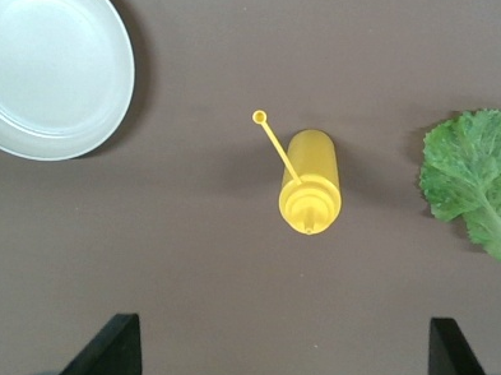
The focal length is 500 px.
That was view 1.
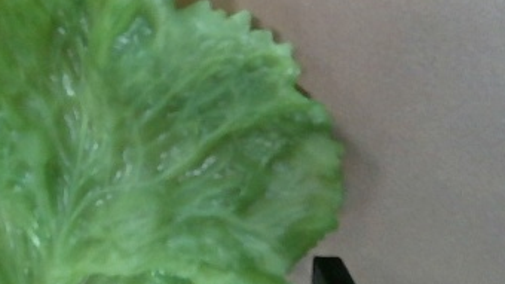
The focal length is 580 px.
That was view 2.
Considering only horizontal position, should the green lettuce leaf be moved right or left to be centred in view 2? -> right
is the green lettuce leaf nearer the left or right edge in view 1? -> right
